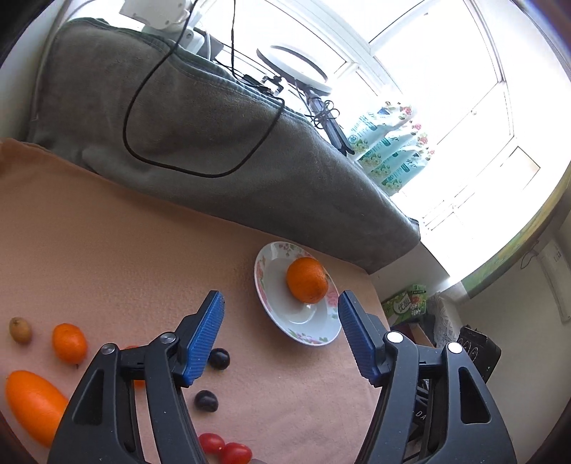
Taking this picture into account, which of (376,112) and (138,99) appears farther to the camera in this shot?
(376,112)

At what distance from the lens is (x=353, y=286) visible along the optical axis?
1.601ft

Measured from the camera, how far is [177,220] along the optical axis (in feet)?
0.926

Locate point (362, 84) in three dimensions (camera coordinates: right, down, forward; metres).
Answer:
(0.413, -0.779, 0.867)

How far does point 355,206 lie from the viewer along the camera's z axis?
1.193 feet

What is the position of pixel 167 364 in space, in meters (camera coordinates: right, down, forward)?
(-0.039, 0.044, 0.059)

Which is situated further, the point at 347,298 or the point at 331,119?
the point at 331,119

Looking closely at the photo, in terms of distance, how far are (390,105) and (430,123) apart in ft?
3.490

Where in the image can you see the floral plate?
(275, 314)

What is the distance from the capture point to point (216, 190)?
0.267 metres

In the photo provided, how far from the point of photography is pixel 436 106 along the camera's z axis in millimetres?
956

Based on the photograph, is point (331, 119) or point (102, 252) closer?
point (102, 252)

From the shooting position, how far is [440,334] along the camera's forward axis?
922mm

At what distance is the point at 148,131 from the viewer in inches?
7.70

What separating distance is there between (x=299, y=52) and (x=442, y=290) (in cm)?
122.6

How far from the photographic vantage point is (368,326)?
8.7cm

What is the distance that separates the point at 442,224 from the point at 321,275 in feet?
6.831

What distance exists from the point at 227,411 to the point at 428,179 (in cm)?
188.8
